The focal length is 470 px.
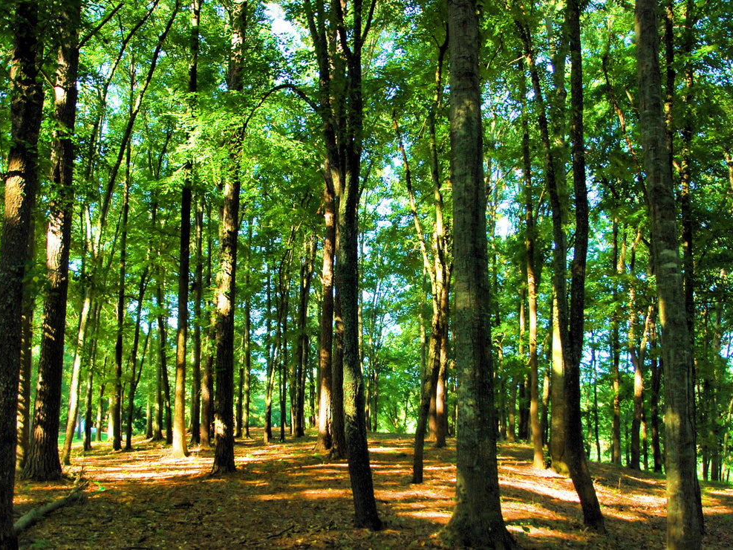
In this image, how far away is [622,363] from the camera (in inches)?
1298

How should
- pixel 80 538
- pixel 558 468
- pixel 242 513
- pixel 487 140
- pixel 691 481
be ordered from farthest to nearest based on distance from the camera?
1. pixel 487 140
2. pixel 558 468
3. pixel 242 513
4. pixel 80 538
5. pixel 691 481

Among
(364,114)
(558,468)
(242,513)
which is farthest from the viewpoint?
(558,468)

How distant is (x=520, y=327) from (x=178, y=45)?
16.4 metres

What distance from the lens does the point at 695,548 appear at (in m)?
5.25

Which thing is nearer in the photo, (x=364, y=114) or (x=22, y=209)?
(x=22, y=209)

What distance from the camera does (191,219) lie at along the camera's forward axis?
77.4ft

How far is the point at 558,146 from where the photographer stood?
37.8 feet

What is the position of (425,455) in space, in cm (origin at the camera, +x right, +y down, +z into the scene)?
(177, 546, 1416)

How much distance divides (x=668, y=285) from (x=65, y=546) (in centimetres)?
809

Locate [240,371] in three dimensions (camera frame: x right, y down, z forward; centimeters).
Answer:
(-669, 513, 2494)

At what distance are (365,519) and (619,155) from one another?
9.78 m

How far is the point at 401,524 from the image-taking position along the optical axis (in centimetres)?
706

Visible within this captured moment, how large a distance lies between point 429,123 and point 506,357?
10254 mm

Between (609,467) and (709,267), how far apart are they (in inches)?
355

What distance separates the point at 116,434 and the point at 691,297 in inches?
746

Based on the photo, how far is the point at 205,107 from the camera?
34.7 ft

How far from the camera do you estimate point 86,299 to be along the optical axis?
416 inches

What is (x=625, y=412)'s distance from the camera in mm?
35610

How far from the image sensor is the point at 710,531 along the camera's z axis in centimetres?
1038

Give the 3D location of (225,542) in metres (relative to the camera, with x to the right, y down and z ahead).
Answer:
(-1.97, 3.74, 6.53)

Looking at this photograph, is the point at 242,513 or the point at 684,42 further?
the point at 684,42

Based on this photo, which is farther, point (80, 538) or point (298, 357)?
point (298, 357)
